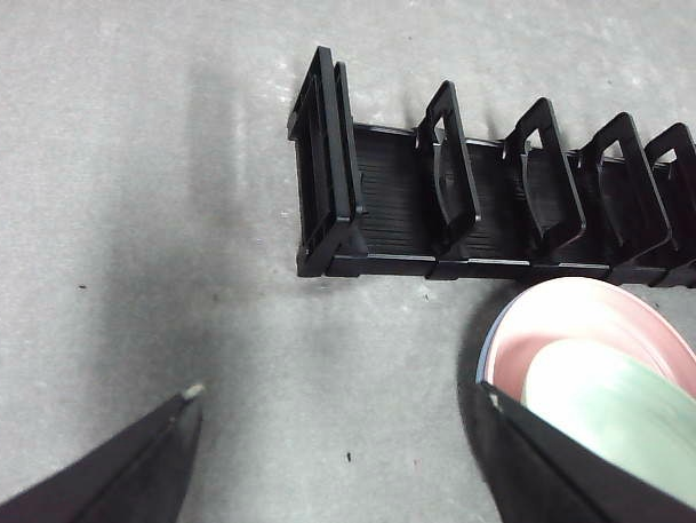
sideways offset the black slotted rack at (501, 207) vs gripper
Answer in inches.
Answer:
For the black slotted rack at (501, 207): 4.9 in right.
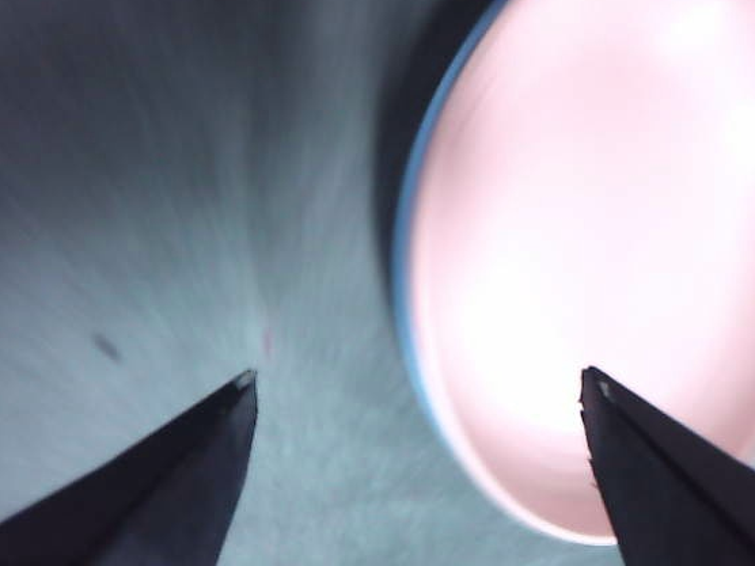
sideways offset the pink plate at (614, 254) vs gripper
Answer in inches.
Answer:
For the pink plate at (614, 254): 2.8 in right.
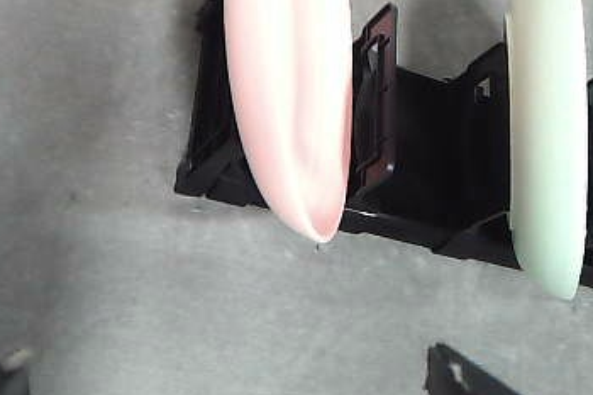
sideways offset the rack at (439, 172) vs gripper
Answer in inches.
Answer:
For the rack at (439, 172): 5.2 in right.
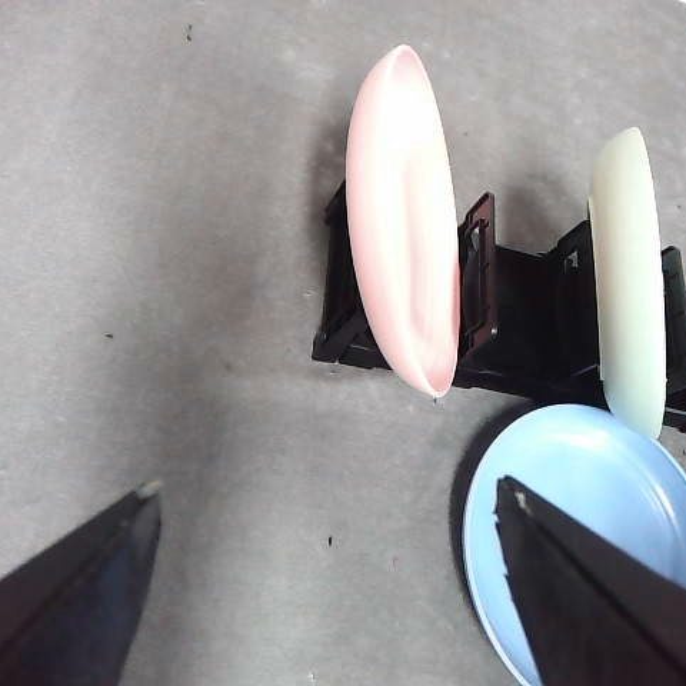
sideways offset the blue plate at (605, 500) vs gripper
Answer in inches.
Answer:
For the blue plate at (605, 500): 7.4 in right.
